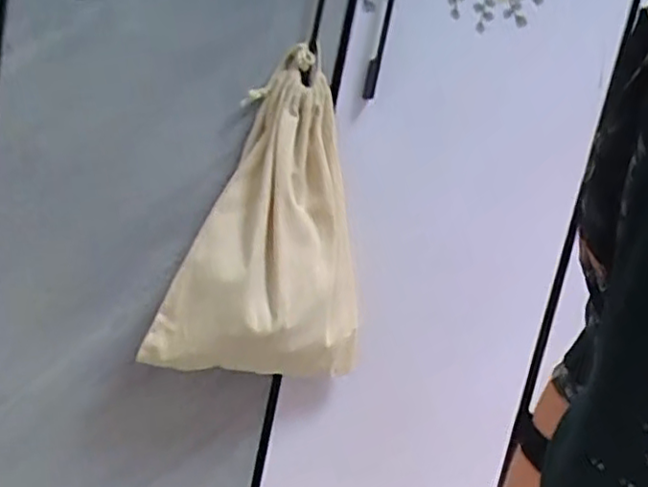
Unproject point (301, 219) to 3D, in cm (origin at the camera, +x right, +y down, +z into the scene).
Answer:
(-2.7, -2.9, 80.4)

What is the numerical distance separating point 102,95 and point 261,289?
270 millimetres

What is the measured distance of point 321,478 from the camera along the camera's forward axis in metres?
1.03

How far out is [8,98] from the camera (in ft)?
2.38

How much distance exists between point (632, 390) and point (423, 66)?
67.9 centimetres

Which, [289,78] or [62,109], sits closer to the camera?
[62,109]

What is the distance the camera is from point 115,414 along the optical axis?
34.45 inches

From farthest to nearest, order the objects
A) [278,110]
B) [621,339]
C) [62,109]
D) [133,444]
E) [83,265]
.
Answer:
[83,265]
[133,444]
[278,110]
[62,109]
[621,339]

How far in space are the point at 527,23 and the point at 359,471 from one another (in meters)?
0.69

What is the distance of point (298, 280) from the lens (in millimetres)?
785

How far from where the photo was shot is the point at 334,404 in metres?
0.99

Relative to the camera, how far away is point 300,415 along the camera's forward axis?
95.7 centimetres

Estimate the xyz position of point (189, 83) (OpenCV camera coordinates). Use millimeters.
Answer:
(-147, -175, 747)

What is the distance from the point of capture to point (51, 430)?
2.888 feet

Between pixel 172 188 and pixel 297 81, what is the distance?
0.38 metres

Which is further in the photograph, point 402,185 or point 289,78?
point 402,185

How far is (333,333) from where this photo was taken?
832mm

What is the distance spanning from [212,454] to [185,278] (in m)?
0.29

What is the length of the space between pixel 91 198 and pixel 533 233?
25.26 inches

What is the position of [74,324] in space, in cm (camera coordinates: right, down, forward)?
(-30.5, 9.9, 83.3)

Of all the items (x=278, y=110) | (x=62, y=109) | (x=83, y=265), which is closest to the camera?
(x=62, y=109)

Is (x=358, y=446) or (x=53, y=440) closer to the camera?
(x=53, y=440)

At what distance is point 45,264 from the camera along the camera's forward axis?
1.01 metres
